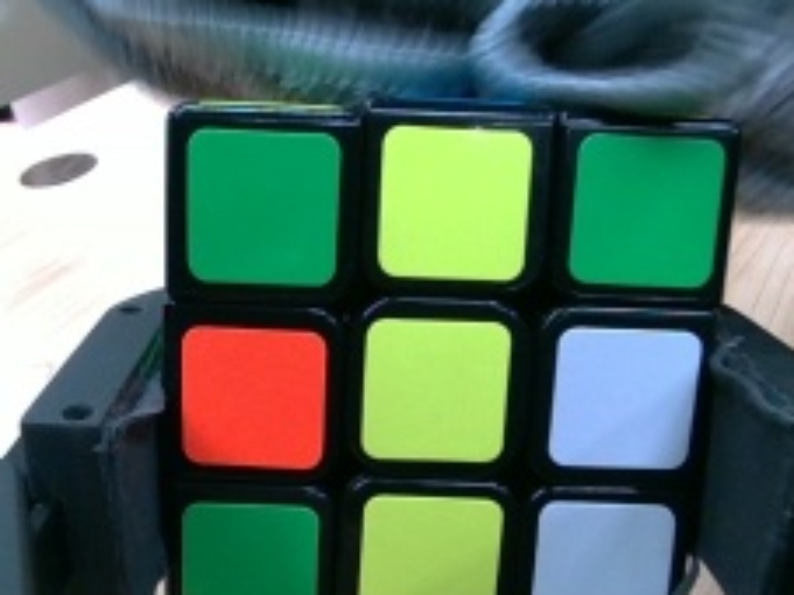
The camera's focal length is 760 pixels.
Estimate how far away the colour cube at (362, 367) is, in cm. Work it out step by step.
Actual span ≈ 6.0 cm
Endpoints: (167, 363), (705, 376)
Span in pixels = √((705 − 167)² + (376 − 363)²) = 538 px
Distance = focal length × actual span / span in pixels = 760 × 6.0 / 538 = 8.5 cm
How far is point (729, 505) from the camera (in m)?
0.081
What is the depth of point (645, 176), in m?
0.081
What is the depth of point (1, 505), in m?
0.067
